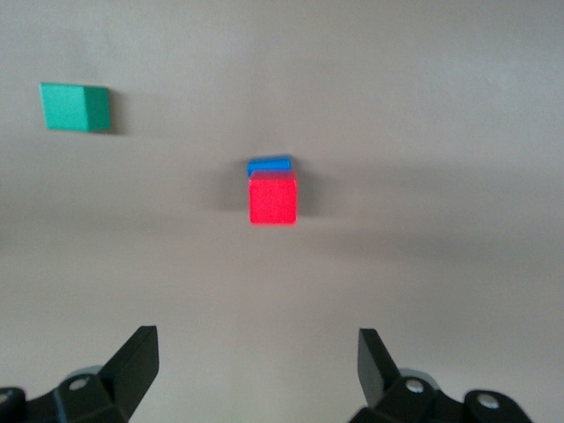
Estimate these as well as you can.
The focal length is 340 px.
Forward gap along the approach axis between gripper tips and the blue block at (270,162)?
(a) 9.6in
(b) 16.5in
=> (a)
From what the wrist cam shows, up or down to be dead-on the blue block at (270,162)?
(a) up
(b) down
=> (a)
